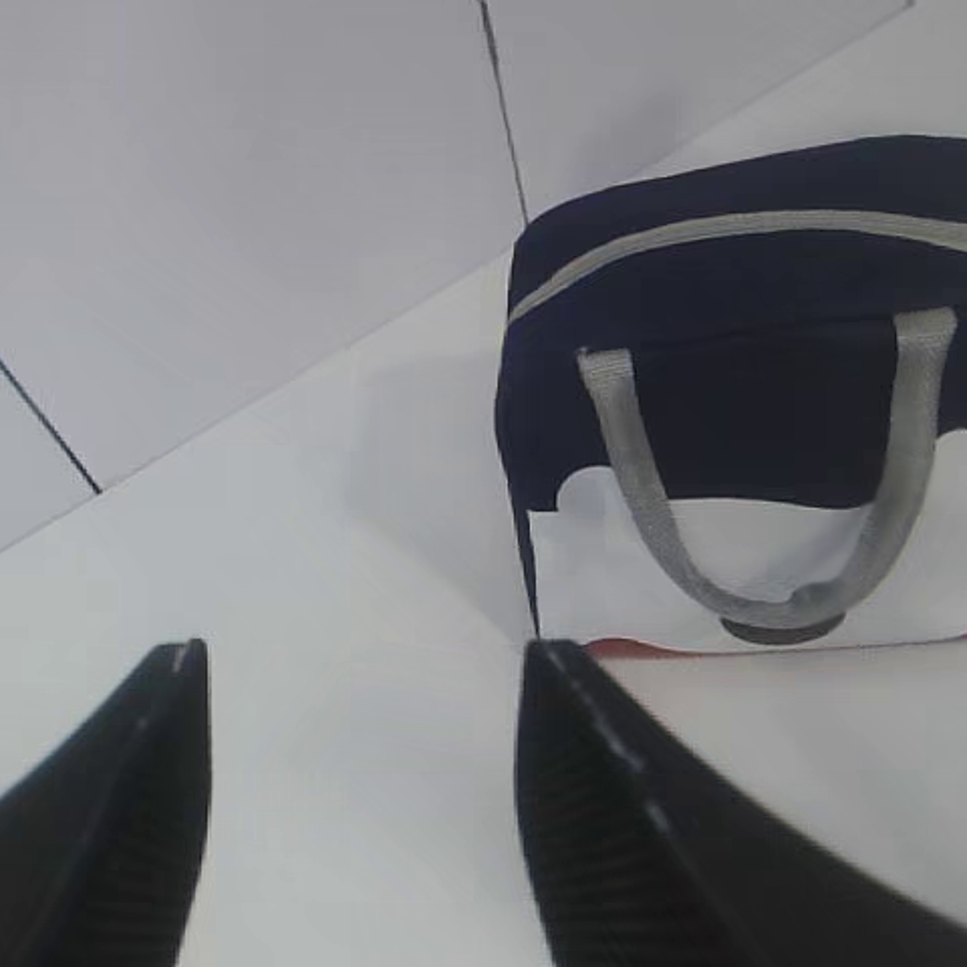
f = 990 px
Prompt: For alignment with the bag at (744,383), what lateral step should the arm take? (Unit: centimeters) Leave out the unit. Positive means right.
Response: +15

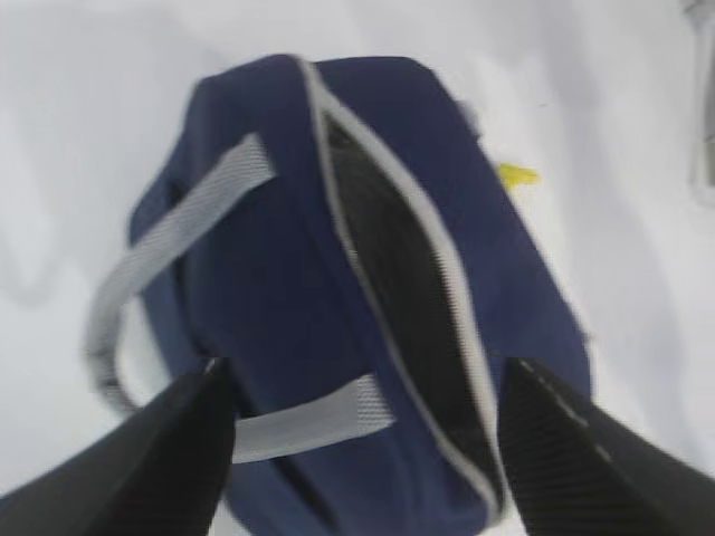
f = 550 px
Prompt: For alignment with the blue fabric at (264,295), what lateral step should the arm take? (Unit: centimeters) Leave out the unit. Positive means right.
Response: -4

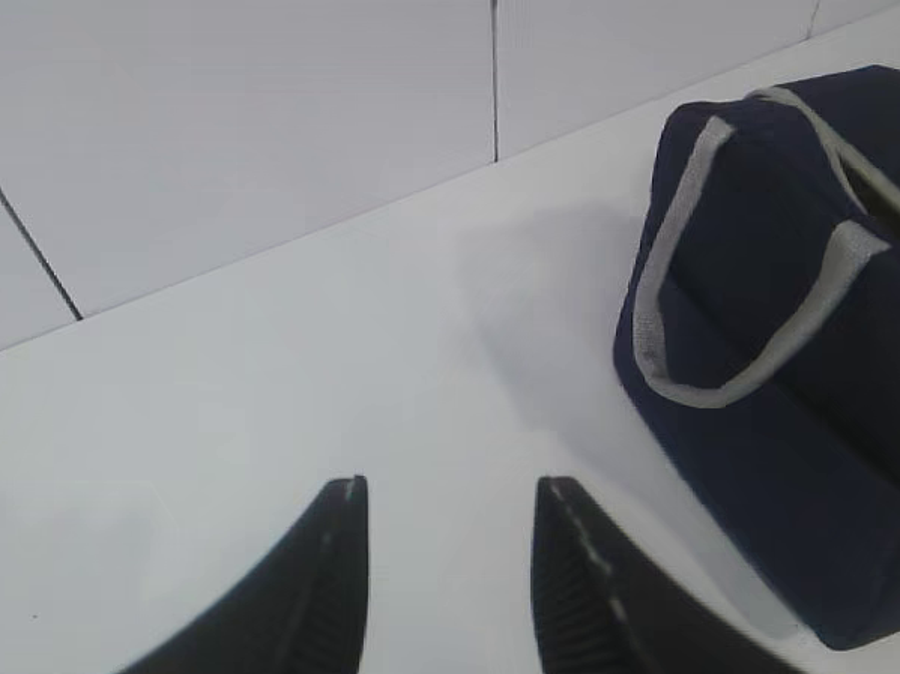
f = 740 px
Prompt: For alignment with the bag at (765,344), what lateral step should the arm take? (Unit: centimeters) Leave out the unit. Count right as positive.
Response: +15

